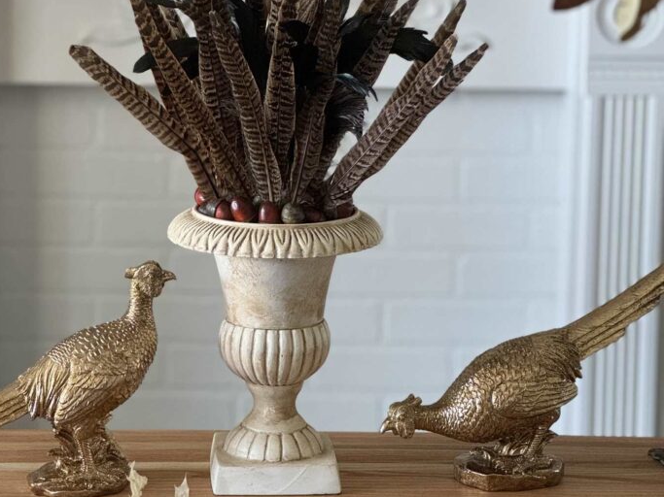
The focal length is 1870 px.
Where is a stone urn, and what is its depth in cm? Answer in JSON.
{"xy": [274, 344], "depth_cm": 200.2}
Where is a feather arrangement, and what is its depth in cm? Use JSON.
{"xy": [282, 54], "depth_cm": 193.5}
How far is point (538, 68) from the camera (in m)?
3.129
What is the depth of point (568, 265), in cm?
316.1
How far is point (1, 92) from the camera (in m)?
3.178
